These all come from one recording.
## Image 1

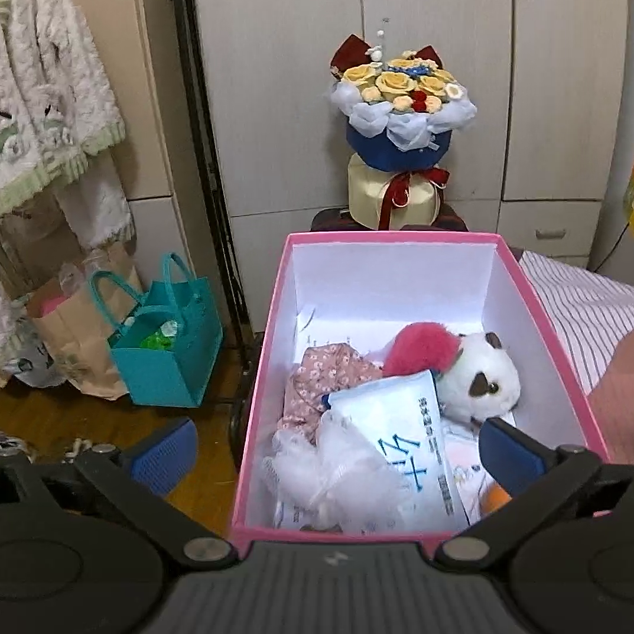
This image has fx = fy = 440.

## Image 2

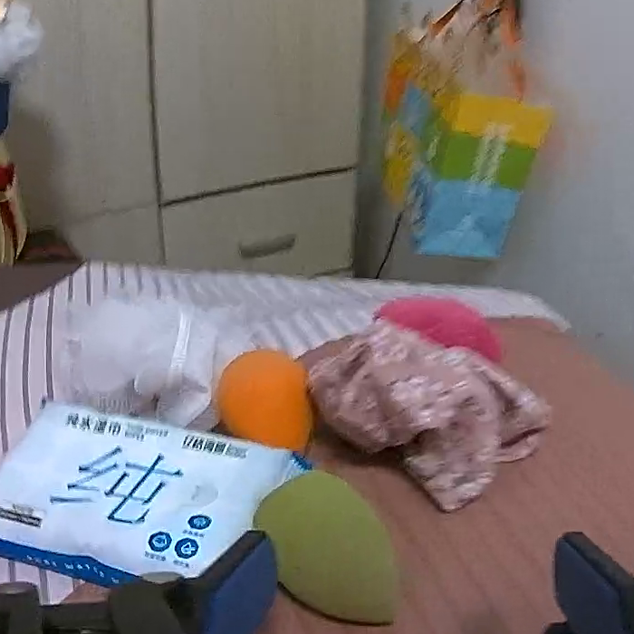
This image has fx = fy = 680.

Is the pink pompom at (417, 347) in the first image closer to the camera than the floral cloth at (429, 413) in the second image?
No.
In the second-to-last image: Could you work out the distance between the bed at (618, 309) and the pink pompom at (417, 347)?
Around 33 cm.
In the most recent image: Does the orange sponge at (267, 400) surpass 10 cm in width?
No.
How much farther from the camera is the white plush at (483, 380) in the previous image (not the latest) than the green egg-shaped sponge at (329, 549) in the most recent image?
10 cm.
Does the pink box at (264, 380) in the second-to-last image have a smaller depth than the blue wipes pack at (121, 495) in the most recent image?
No.
